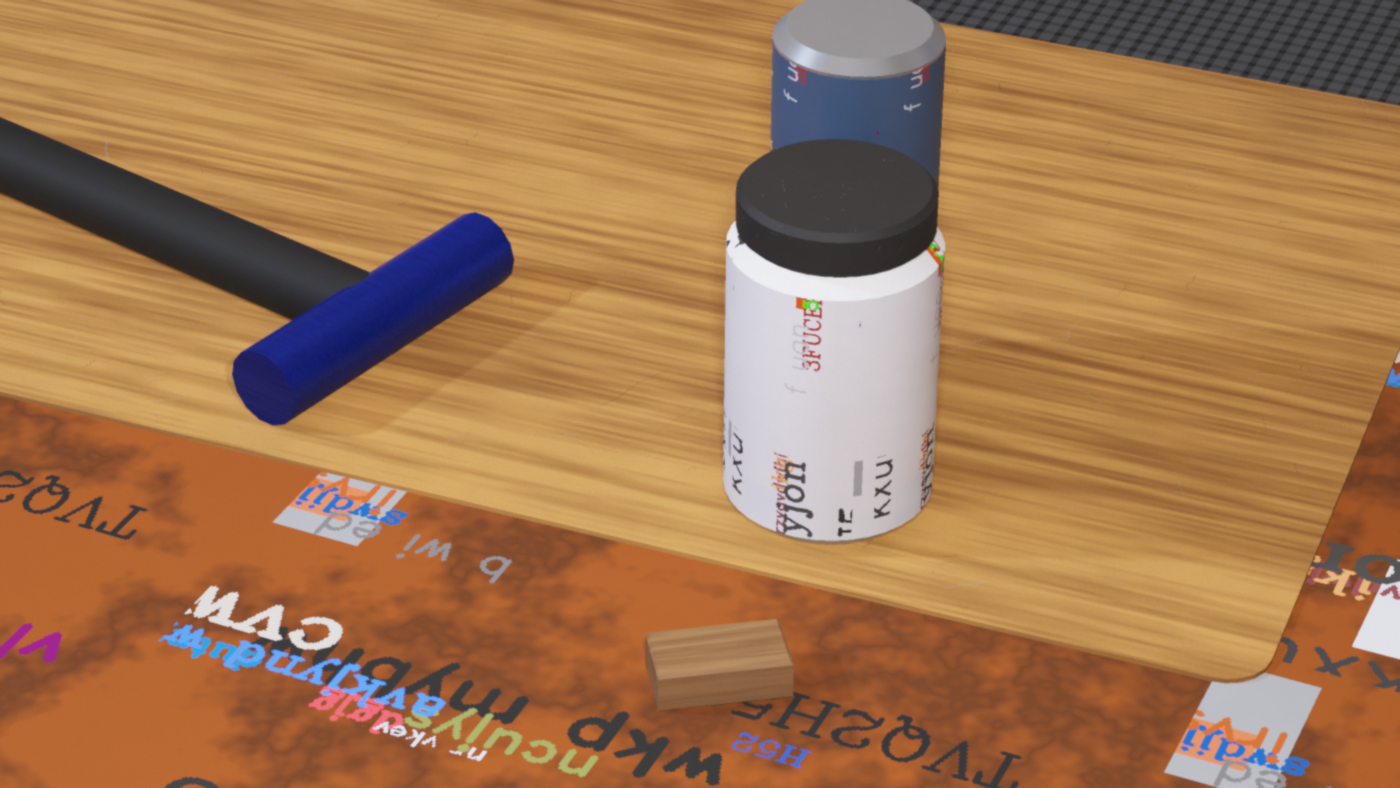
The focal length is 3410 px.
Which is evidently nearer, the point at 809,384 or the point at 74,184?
the point at 809,384

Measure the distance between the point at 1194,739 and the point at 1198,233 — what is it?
0.925ft

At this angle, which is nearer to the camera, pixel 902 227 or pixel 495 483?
pixel 902 227

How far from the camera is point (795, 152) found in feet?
3.346

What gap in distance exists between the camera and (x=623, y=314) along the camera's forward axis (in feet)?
3.784

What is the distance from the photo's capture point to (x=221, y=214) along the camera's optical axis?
1.157 meters

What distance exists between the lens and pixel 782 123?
41.16 inches

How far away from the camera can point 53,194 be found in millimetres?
1186

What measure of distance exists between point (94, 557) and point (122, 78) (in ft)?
1.009

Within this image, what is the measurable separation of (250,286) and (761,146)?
0.213 metres

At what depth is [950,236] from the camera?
3.931ft

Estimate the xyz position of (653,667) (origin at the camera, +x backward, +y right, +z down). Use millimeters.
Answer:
(-977, -13, 78)

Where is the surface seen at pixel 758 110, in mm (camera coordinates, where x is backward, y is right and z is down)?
(-1274, 22, -106)

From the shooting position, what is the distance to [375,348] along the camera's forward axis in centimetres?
110.9

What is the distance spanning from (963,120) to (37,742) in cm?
46.4

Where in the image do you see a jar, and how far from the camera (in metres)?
(832,340), 0.995 metres

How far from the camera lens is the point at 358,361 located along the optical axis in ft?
3.621
